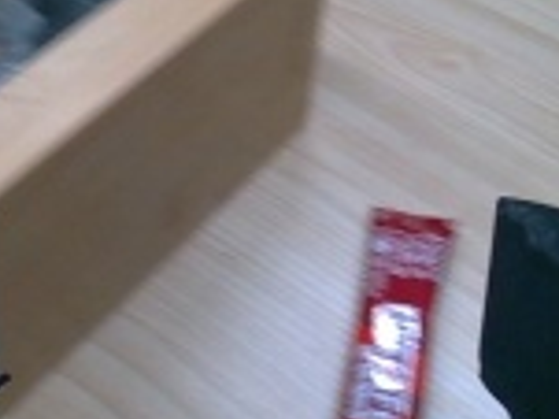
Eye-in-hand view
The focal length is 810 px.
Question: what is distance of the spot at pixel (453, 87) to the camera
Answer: Approximately 12.3 inches

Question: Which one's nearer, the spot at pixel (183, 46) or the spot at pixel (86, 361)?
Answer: The spot at pixel (183, 46)

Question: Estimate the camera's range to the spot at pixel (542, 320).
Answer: Approximately 3.6 inches

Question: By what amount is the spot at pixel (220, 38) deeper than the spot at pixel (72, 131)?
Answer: Approximately 1.3 inches

